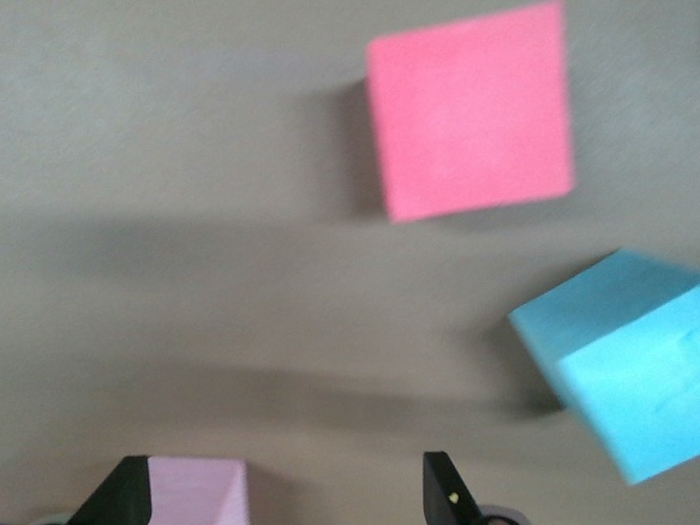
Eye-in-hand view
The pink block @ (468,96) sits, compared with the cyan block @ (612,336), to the left in the photo.
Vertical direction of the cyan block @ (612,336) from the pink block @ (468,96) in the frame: down
